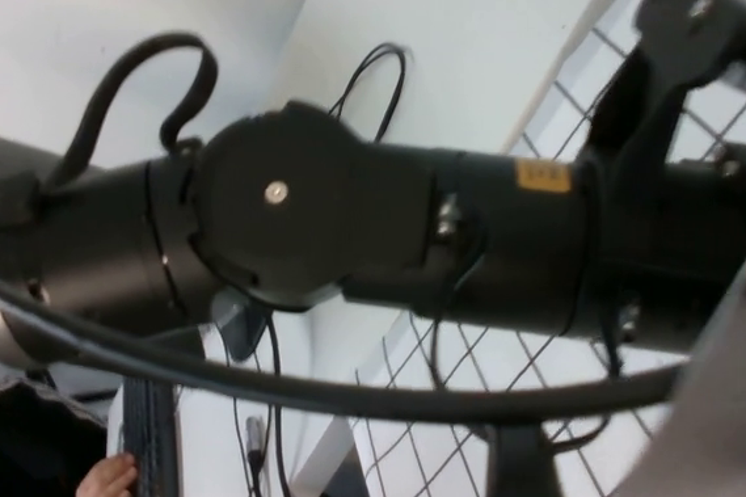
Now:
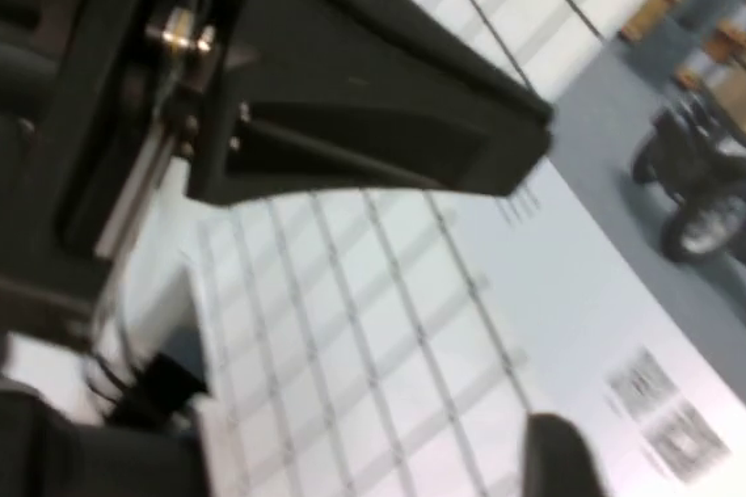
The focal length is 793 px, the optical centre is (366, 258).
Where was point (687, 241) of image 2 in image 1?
out of view
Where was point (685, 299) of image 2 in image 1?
out of view
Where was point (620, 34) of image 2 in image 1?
out of view
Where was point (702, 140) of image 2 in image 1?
out of view
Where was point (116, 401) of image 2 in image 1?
out of view
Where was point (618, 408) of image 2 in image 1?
out of view
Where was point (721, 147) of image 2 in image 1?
out of view
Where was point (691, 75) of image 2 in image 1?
out of view
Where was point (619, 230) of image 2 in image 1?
out of view
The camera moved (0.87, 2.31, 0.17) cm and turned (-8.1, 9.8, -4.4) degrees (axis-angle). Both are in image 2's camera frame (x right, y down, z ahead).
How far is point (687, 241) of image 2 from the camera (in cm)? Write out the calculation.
In image 1: out of view, so can't triangulate
Depth by eye ≈ 31.5 cm
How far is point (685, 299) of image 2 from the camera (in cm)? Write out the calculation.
In image 1: out of view, so can't triangulate
Depth by eye ≈ 30.9 cm
